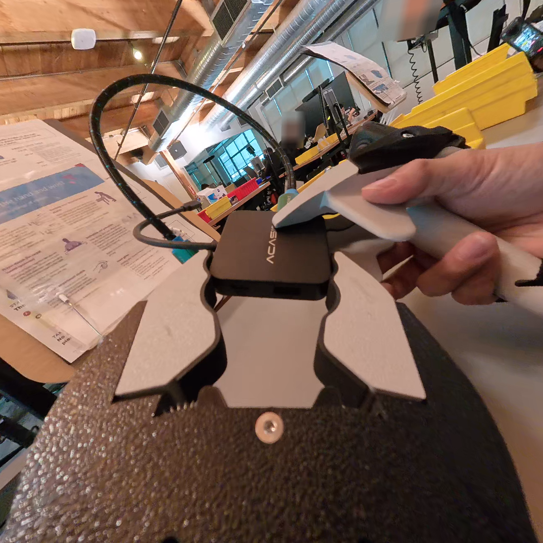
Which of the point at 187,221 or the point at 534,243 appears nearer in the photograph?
the point at 534,243

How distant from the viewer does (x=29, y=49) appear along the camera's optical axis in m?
2.75

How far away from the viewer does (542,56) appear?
2.070 ft

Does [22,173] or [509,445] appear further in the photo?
[22,173]

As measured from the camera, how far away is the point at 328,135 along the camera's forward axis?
139.09 inches

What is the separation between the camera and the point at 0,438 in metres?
2.35

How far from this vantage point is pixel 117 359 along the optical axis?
67 mm

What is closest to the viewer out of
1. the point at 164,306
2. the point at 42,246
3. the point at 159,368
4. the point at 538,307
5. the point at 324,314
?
the point at 159,368

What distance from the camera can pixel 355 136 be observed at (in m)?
0.22

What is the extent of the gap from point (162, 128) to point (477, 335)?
20.368 feet

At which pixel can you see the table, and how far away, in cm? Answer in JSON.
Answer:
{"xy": [489, 362], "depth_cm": 15.3}

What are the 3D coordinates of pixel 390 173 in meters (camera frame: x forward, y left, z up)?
(0.133, -0.069, 0.057)

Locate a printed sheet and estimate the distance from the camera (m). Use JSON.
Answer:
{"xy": [58, 229], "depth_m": 0.347}

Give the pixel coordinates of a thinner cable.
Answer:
(164, 232)

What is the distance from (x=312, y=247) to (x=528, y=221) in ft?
0.40

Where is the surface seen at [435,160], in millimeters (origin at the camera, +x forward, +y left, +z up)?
(120, -86, 58)

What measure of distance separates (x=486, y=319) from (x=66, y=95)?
5.15 meters

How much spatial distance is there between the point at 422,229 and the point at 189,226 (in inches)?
16.06

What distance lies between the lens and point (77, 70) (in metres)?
3.41

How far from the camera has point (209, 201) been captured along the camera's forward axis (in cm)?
243.4

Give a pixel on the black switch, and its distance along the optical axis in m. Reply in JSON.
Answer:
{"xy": [270, 252], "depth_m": 0.120}
